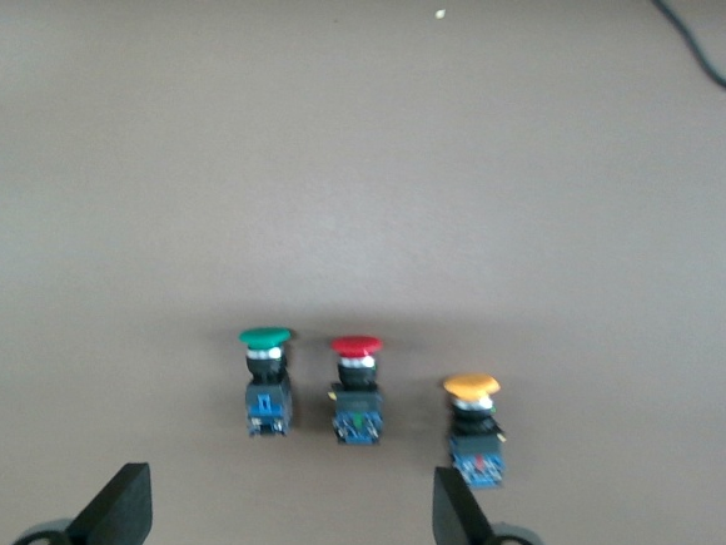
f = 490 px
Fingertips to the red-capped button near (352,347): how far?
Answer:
Something like 20.0cm.
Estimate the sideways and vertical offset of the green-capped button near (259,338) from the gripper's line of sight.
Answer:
Jog 3.8cm to the left and 1.1cm up.
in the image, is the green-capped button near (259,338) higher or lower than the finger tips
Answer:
In the image, the green-capped button near (259,338) appears higher than the finger tips.
